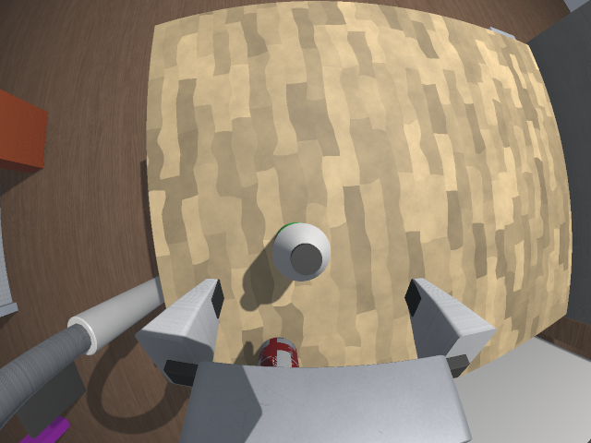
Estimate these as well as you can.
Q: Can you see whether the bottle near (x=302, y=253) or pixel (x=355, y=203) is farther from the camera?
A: pixel (x=355, y=203)
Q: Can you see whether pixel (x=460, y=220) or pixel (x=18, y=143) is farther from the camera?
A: pixel (x=18, y=143)
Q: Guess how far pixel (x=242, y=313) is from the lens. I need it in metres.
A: 0.425
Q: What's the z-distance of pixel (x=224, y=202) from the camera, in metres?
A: 0.422
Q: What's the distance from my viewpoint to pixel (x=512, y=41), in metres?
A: 0.466
